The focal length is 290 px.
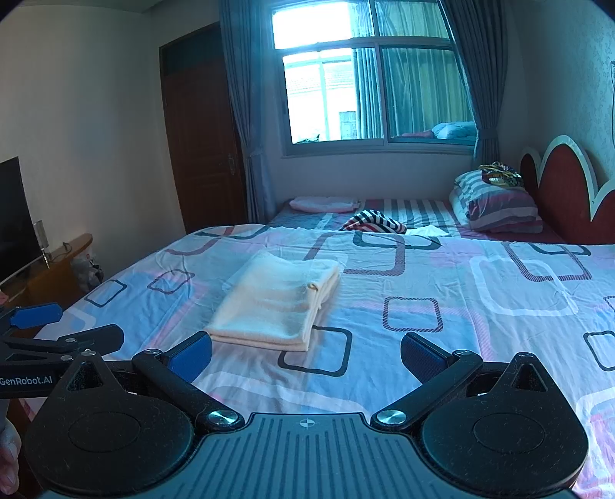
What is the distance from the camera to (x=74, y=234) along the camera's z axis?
1.794 meters

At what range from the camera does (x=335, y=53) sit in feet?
6.446

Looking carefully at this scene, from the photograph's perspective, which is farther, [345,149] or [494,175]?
[345,149]

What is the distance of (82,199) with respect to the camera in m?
1.847

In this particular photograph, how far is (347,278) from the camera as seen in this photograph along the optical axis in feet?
1.901

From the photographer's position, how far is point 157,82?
7.498ft

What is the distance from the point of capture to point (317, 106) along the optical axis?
226.3 centimetres

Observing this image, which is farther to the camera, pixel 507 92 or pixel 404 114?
pixel 404 114

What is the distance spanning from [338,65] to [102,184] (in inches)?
91.68

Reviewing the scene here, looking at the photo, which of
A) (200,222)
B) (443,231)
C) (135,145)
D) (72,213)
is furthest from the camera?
(200,222)

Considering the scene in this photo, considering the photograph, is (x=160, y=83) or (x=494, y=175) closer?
(x=494, y=175)

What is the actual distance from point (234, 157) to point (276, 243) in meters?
1.894

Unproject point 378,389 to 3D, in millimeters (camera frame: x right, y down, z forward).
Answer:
(83, 145, 305)

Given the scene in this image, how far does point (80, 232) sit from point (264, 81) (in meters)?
2.026

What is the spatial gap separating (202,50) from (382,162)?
2.018 meters

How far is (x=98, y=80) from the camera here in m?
1.685

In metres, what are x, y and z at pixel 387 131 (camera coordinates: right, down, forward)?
(0.651, -1.078, 2.081)

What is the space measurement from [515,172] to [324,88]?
1.698 meters

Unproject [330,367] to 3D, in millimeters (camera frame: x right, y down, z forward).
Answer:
(30, 131, 350)

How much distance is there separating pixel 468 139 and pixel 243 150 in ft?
6.489

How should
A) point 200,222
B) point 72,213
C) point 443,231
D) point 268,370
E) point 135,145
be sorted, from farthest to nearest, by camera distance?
1. point 200,222
2. point 135,145
3. point 72,213
4. point 443,231
5. point 268,370

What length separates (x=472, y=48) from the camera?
1.422m

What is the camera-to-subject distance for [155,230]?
8.622 feet
